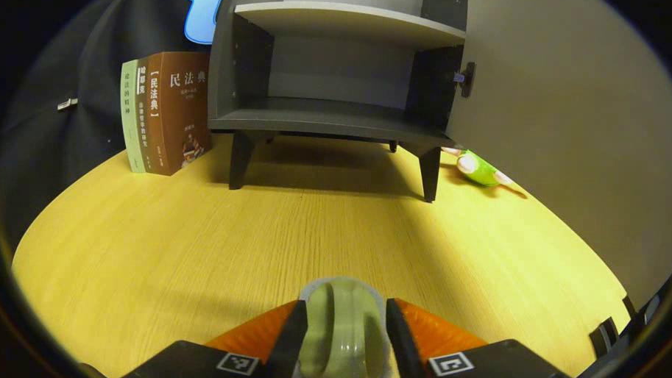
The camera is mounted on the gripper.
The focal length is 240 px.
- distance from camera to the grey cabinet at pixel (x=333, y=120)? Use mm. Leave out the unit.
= 314
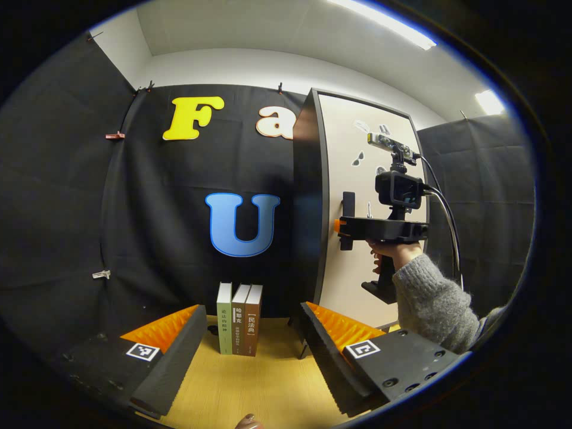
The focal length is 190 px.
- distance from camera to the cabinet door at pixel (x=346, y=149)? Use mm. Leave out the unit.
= 470
